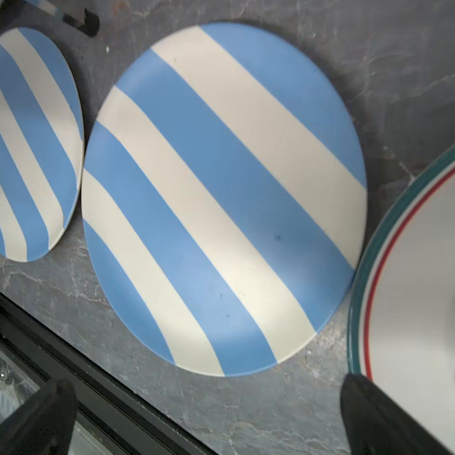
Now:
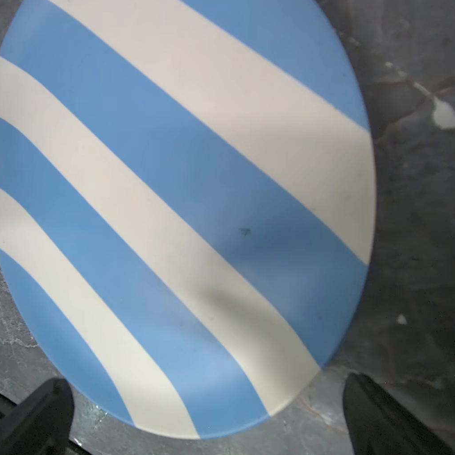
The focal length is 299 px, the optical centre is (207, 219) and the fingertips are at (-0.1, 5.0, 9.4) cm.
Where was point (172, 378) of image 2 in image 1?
[207, 332]
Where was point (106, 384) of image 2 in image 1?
[155, 332]
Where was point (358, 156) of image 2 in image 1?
[357, 201]
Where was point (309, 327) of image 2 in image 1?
[311, 307]
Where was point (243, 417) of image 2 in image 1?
[258, 363]
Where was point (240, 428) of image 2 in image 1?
[254, 371]
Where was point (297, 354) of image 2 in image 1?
[302, 325]
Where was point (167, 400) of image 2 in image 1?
[202, 347]
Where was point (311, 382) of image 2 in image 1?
[308, 345]
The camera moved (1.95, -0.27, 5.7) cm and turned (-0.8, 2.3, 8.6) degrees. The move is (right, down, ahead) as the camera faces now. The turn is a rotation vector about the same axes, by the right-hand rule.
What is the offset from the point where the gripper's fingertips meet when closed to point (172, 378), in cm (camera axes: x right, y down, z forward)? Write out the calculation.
Match in image 1: (207, 332)
Lens distortion: small
Corrected for the turn = (207, 332) rotated by (0.8, -2.3, -8.6) degrees = (212, 327)
Parallax in y = 327 - 378 = -51 px
Pixels from centre = 327 - 219 = 108 px
Depth = (focal length * move down - pixels from centre * move ahead) / parallax = (299 * (-0.27) - 108 * 5.7) / (-51) = (-80.73 - 615.6) / (-51) = -696.33 / (-51) = 13.7 cm
Right of the camera ~ -1.6 cm
Down from the camera ~ 6.8 cm
From the fingertips = (right, down, depth) - fingertips = (-1.6, 6.8, 13.7) - (-0.1, 5.0, 9.4) = (-1.5, 1.8, 4.3) cm
Between the fingers? no
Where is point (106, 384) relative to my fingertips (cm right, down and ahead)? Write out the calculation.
Match in image 1: (155, 332)
Lens distortion: small
Corrected for the turn = (155, 332) rotated by (0.8, -2.3, -8.6) degrees = (160, 335)
Parallax in x = 160 - 106 = 54 px
Pixels from centre = 160 - 207 = -47 px
Depth = (focal length * move right - pixels from centre * move ahead) / parallax = (299 * 1.95 - (-47) * 5.7) / 54 = (583.05 - (-267.9)) / 54 = 850.95 / 54 = 15.8 cm
Right of the camera ~ -5.3 cm
Down from the camera ~ 8.1 cm
From the fingertips = (right, down, depth) - fingertips = (-5.3, 8.1, 15.8) - (-0.1, 5.0, 9.4) = (-5.2, 3.1, 6.4) cm
Between the fingers? no
